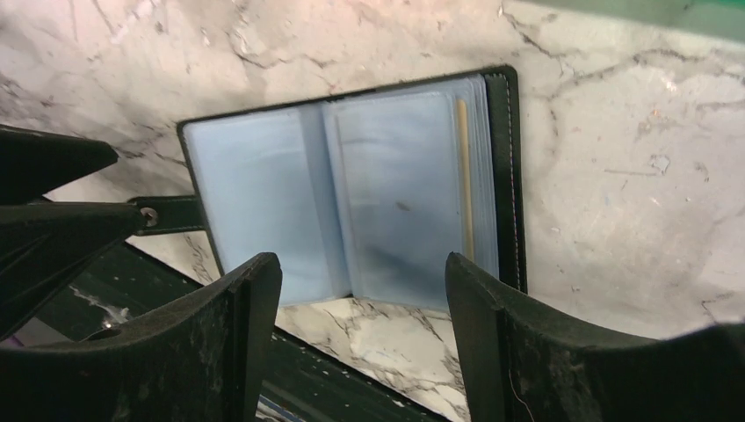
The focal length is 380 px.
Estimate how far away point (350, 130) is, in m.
0.164
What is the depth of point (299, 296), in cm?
19.4
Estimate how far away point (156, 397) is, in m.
0.067
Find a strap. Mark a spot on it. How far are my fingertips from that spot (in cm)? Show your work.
Where the fingertips would meet: pixel (361, 261), depth ~ 14.9 cm
Strap: pixel (171, 213), depth ~ 20.8 cm
Forward = object depth - fingertip depth = 20.8 - 14.9 = 5.9 cm
Right of the fingertips ~ -10.6 cm
Down from the fingertips ~ -1.9 cm
Total distance = sqrt(forward**2 + right**2 + down**2) = sqrt(5.9**2 + (-10.6)**2 + (-1.9)**2) = 12.3 cm
